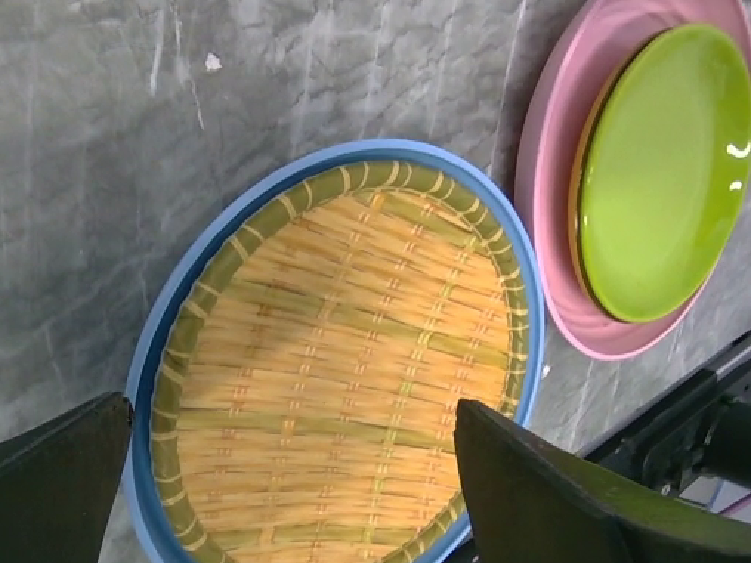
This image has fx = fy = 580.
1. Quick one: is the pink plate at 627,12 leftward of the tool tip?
No.
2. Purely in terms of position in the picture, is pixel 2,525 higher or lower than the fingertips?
Lower.
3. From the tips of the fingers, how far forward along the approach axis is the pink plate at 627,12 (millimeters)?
212
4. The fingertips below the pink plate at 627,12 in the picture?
Yes.
